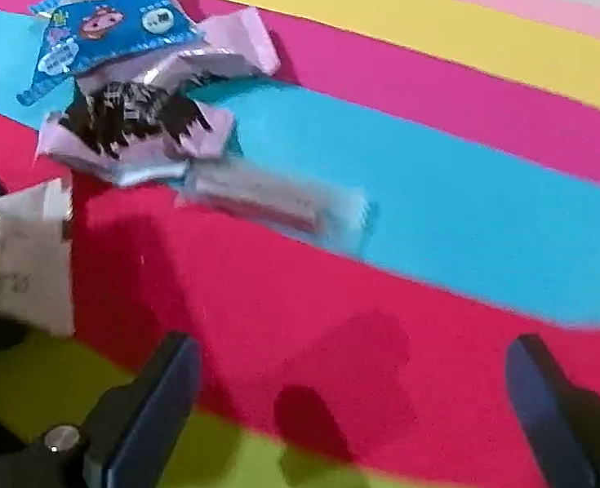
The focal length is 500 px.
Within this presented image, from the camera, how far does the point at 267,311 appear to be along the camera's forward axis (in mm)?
162

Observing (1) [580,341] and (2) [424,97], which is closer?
(1) [580,341]

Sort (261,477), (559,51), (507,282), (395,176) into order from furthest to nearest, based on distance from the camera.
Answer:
(559,51) > (395,176) > (507,282) > (261,477)

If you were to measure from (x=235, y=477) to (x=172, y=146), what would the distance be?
0.370 ft

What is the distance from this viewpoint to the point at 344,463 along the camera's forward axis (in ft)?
0.462

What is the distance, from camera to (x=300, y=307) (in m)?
0.163

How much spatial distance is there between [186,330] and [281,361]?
0.107 feet

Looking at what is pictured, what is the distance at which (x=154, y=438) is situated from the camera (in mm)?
87

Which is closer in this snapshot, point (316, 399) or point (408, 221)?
point (316, 399)

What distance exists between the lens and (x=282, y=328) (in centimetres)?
16.0

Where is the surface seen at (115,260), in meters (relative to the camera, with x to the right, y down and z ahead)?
(-0.066, 0.007, 0.172)

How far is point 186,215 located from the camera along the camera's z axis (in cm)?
17.9

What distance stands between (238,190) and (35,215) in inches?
3.01

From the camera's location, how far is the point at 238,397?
0.151 meters

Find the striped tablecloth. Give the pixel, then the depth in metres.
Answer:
(511, 42), 0.207 metres

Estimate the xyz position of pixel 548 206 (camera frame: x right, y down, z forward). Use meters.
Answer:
(0.093, -0.013, 0.172)

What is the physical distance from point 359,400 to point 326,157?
90mm

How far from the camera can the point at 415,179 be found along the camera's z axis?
0.181 m
